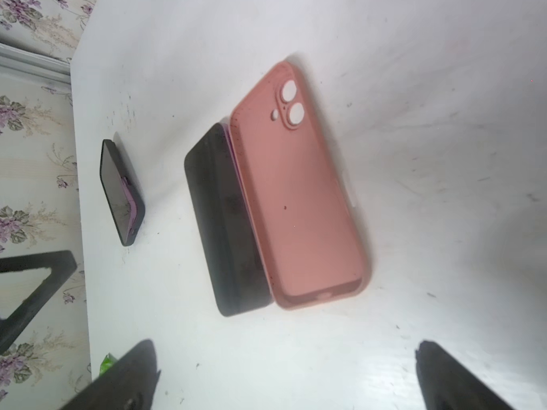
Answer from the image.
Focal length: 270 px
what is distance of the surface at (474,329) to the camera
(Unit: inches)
4.8
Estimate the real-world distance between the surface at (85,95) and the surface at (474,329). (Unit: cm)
66.6
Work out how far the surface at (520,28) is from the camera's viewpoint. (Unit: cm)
10.9
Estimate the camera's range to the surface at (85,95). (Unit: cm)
53.4
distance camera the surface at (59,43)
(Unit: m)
0.584
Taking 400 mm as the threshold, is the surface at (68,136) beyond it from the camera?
Yes
